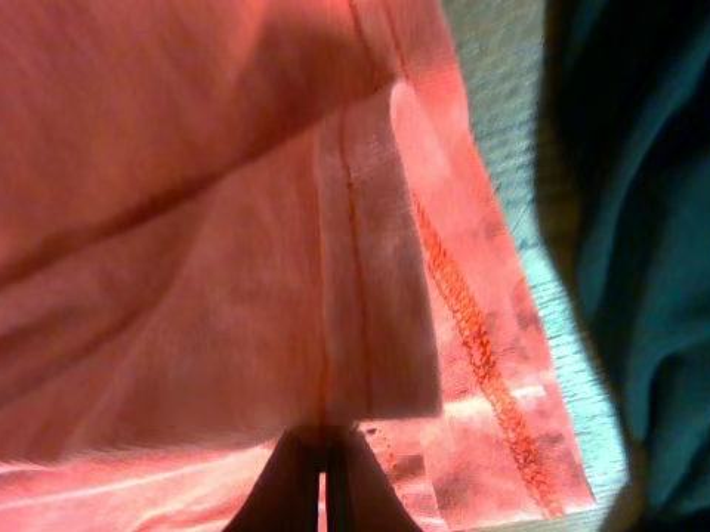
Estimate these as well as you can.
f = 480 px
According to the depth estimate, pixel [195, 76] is 9.2 cm from the camera.
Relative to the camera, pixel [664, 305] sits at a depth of 9.6 cm.
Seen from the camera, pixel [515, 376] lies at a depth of 12.3 cm.
